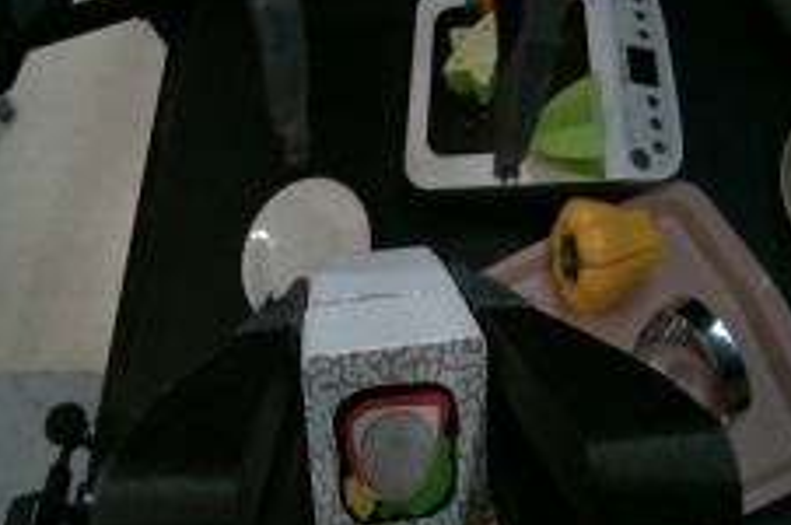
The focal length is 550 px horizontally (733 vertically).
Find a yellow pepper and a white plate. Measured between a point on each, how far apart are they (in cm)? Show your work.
Yellow pepper: pixel (603, 243), depth ≈ 32.3 cm
White plate: pixel (302, 236), depth ≈ 43.2 cm
Gap across the image ≈ 18.8 cm
Depth gap = 43.2 - 32.3 = 10.9 cm
Distance = sqrt(gap across the image^2 + depth gap^2) = sqrt(18.8^2 + 10.9^2) = 21.7 cm
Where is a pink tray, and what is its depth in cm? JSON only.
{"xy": [740, 313], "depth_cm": 32.6}
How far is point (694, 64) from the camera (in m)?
0.41
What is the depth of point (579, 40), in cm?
40.7
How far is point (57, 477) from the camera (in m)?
0.35
